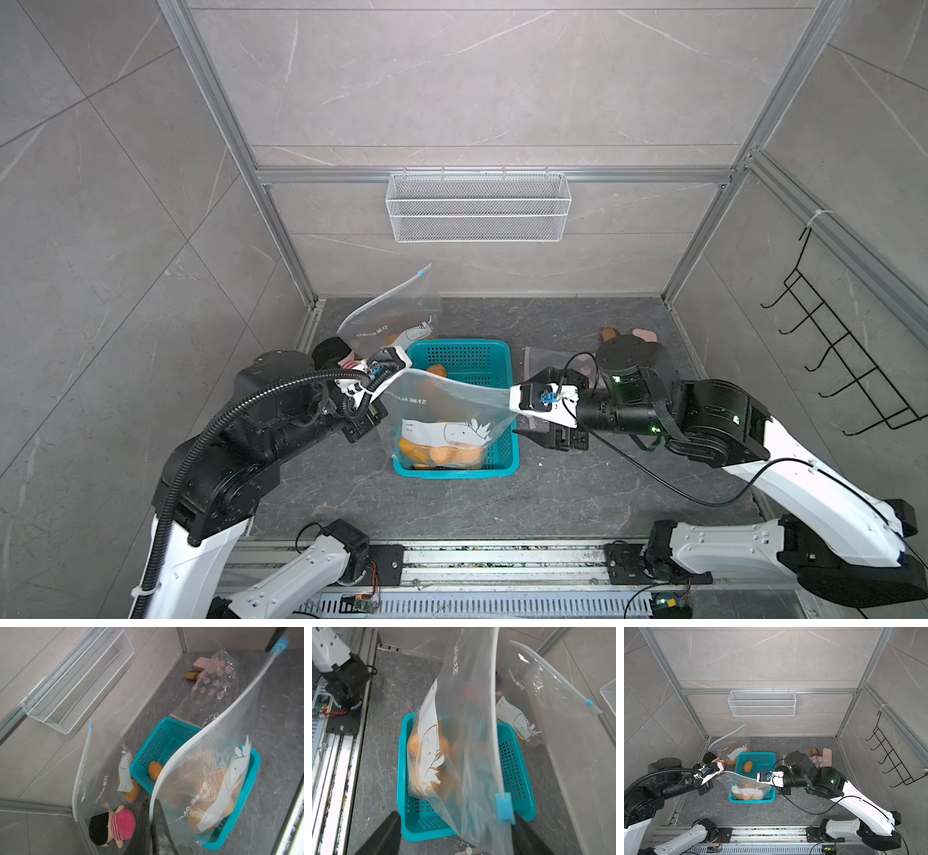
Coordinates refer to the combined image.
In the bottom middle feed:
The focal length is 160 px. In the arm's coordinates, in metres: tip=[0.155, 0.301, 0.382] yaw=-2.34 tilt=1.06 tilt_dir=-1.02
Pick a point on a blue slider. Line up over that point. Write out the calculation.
Blue slider: at (504, 807)
Going straight down, the gripper lands at: (394, 826)
Error right in the image ≈ 0.016 m
Error up in the image ≈ 0.004 m
Image right, in the arm's axes = (cos(yaw), sin(yaw)) = (cos(-2.34), sin(-2.34)) = (-0.696, -0.718)
Image up, in the arm's axes = (-sin(yaw), cos(yaw)) = (0.718, -0.696)
Move = error right × image right + error up × image up = 0.016 × (-0.696, -0.718) + 0.004 × (0.718, -0.696) = (-0.008, -0.014) m
Goal = tip + move = (0.155, 0.301) + (-0.008, -0.014) = (0.147, 0.287) m
Distance to move = √((-0.008)² + (-0.014)²) = 0.016 m
Lined up already (within 0.02 m)? 0.016 < 0.02, so yes
